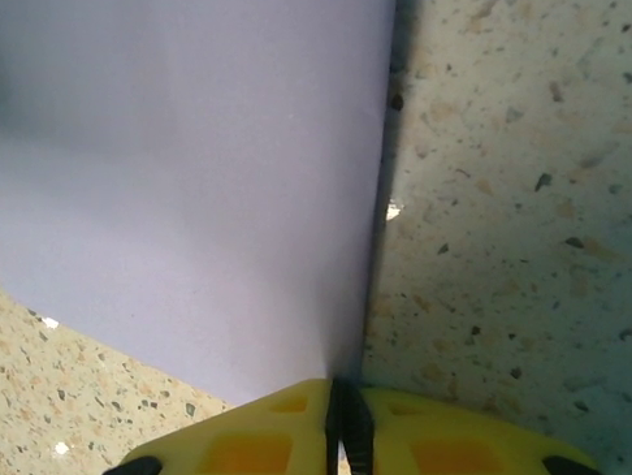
To point right at the paper near 172,60, I need to shift 1.2 in left and 2.3 in up.
Moving straight along its axis, the tool tip reaches the level of the paper near 172,60 after 0.7 in.
